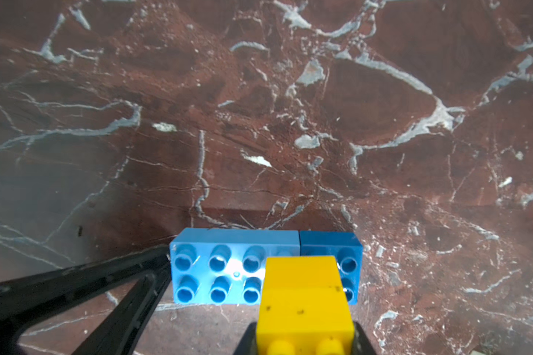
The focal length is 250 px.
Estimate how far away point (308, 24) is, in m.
0.12
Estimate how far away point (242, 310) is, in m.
0.15
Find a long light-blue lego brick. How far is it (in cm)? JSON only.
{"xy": [218, 258], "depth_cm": 12.2}
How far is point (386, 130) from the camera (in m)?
0.13
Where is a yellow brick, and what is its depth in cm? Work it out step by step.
Position in the image: (304, 327)
Edges: (256, 332), (354, 330)
Span in the image = sqrt((354 - 256)^2 + (332 - 330)^2) = 98 px
Real span ≈ 3.2 cm
Depth = focal length * real span / span in the image = 250 * 3.2 / 98 = 8.2 cm
